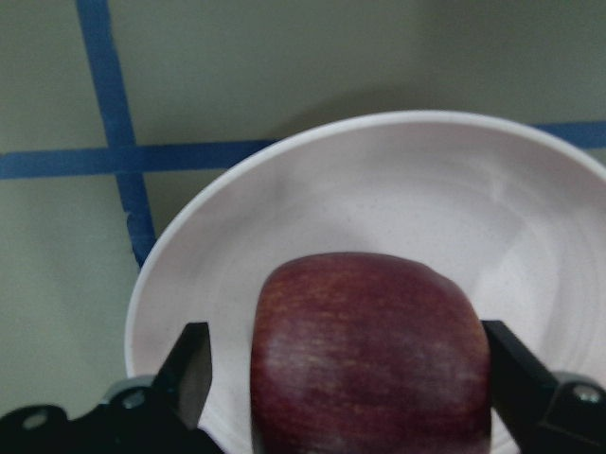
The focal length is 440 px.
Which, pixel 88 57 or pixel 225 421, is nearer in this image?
pixel 88 57

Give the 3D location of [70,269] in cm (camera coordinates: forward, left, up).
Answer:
(17.7, 9.6, -1.8)

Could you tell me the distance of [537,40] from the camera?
0.143 m

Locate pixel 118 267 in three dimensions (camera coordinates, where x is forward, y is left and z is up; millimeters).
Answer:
(177, 77, -17)

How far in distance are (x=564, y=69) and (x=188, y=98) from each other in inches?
4.95

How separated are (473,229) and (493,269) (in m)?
0.021

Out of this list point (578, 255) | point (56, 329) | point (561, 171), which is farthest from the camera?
point (56, 329)

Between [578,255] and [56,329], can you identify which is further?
[56,329]

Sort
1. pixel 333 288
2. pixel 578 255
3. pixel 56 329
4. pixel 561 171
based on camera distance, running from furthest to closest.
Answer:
pixel 56 329, pixel 578 255, pixel 561 171, pixel 333 288

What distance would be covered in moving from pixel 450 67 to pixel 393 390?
104 mm

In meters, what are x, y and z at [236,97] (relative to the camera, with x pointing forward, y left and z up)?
(0.149, 0.025, 0.043)

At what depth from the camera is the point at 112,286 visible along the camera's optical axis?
18.1 cm

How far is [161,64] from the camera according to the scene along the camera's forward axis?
0.473ft

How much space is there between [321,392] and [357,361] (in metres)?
0.011

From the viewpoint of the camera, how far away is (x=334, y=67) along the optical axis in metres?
0.145

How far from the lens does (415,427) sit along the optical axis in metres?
0.099

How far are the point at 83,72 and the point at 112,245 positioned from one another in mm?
65

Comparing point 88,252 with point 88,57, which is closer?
point 88,57

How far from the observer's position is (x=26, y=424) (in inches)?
3.55

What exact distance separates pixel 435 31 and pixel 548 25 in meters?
0.036

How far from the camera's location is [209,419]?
0.641 feet

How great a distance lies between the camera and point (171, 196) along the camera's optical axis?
164 millimetres

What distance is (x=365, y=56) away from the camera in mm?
144
